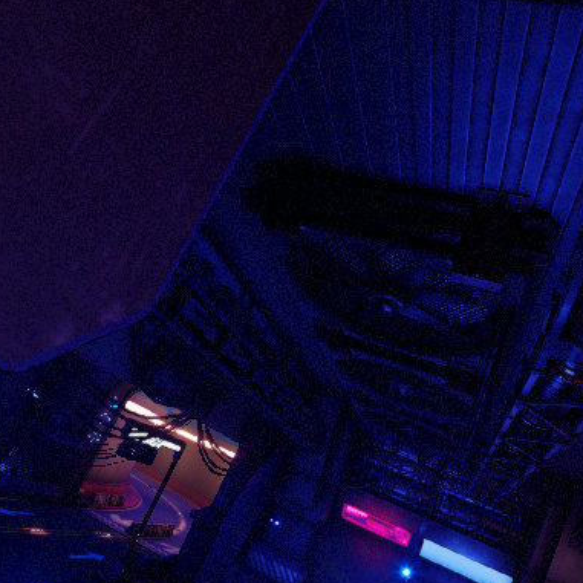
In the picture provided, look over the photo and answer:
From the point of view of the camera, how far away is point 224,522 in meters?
25.5

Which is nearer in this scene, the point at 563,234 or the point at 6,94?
the point at 6,94

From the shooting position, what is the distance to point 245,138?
4.16 meters

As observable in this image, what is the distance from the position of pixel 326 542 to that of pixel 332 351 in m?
17.9

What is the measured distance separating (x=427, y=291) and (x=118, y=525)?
113 feet

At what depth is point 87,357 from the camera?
14.4 m

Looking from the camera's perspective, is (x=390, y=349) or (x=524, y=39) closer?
(x=524, y=39)

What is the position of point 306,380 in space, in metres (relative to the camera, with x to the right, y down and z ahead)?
(0.80, 4.63, 24.70)

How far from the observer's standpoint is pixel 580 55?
543 cm

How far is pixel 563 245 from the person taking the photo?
807 centimetres

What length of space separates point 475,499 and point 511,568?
3.62 m

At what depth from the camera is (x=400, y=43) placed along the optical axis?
6259mm

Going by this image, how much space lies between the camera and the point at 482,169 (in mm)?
7417

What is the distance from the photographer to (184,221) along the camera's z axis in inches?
146

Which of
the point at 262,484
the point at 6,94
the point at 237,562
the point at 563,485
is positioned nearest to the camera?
the point at 6,94

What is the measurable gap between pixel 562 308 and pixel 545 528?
2088cm

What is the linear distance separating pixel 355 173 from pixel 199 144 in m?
5.54

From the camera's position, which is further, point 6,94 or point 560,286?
point 560,286

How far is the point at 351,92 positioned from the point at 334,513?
25669 millimetres

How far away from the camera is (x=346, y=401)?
82.8 ft

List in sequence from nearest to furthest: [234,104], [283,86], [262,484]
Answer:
1. [234,104]
2. [283,86]
3. [262,484]

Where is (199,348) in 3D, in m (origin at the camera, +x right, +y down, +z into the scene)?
(-2.33, 1.49, 12.44)

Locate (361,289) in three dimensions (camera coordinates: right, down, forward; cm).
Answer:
(156, 1, 1081)
